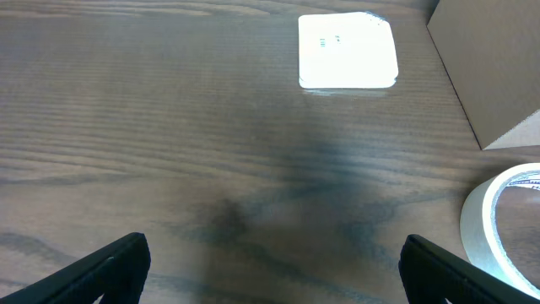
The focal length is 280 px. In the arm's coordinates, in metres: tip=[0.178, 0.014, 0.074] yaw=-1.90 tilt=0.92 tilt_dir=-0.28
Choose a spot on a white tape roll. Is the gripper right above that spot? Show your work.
White tape roll: at (486, 253)
Where the gripper would land: (278, 267)
Error right in the picture ~ 0.120 m
Error up in the picture ~ 0.006 m
Picture right, in the arm's axes = (cos(yaw), sin(yaw)) = (cos(-1.90), sin(-1.90)) = (-0.323, -0.946)
Picture up, in the arm's axes = (-sin(yaw), cos(yaw)) = (0.946, -0.323)
Move = error right * picture right + error up * picture up = 0.120 * (-0.323, -0.946) + 0.006 * (0.946, -0.323) = (-0.033, -0.115) m
Target = tip + move = (0.178, 0.014) + (-0.033, -0.115) = (0.145, -0.101) m
Distance to move = sqrt((-0.033)**2 + (-0.115)**2) = 0.120 m
Lined up (within 0.02 m)? 0.120 >= 0.02, so no
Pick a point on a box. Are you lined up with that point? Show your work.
Box: at (484, 30)
Where the gripper would land: (278, 267)
Error right in the picture ~ 0.142 m
Error up in the picture ~ 0.146 m
Picture right, in the arm's axes = (cos(yaw), sin(yaw)) = (cos(-1.90), sin(-1.90)) = (-0.323, -0.946)
Picture up, in the arm's axes = (-sin(yaw), cos(yaw)) = (0.946, -0.323)
Move = error right * picture right + error up * picture up = 0.142 * (-0.323, -0.946) + 0.146 * (0.946, -0.323) = (0.092, -0.181) m
Target = tip + move = (0.178, 0.014) + (0.092, -0.181) = (0.270, -0.167) m
Distance to move = sqrt(0.092**2 + (-0.181)**2) = 0.203 m
Lined up (within 0.02 m)? 0.203 >= 0.02, so no
